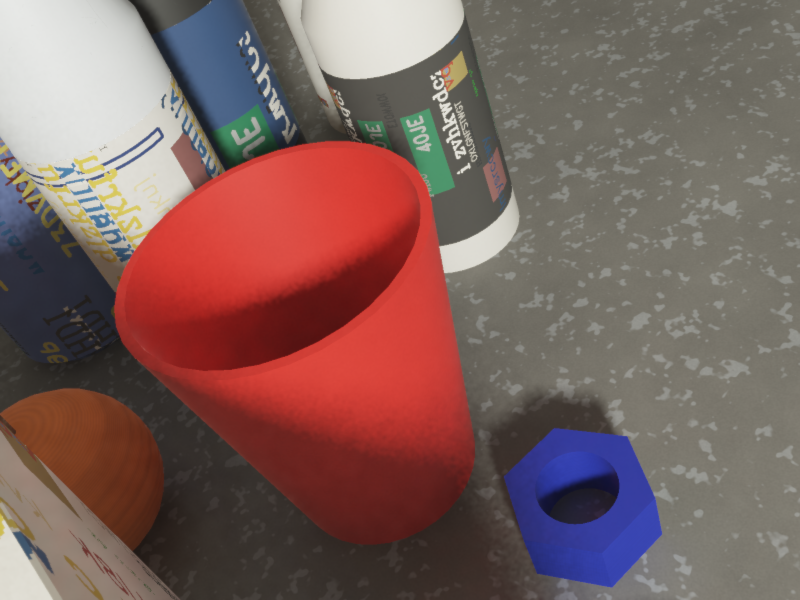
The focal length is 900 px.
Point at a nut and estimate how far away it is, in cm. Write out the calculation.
Pixel: (599, 539)
Edge pixels: (553, 429), (615, 583)
Span in the image = √((615 − 553)² + (583 − 429)²) = 166 px
Physical span ≈ 4.7 cm
Distance from the camera = focal length × physical span / span in the image = 900 × 4.7 / 166 = 25.5 cm
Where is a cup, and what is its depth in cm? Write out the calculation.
Pixel: (284, 290)
Edge pixels: (195, 190), (474, 446)
Span in the image = √((474 − 195)² + (446 − 190)²) = 379 px
Physical span ≈ 12.0 cm
Distance from the camera = focal length × physical span / span in the image = 900 × 12.0 / 379 = 28.5 cm
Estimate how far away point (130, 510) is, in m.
0.29
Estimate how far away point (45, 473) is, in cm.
21.0
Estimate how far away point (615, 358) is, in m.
0.31
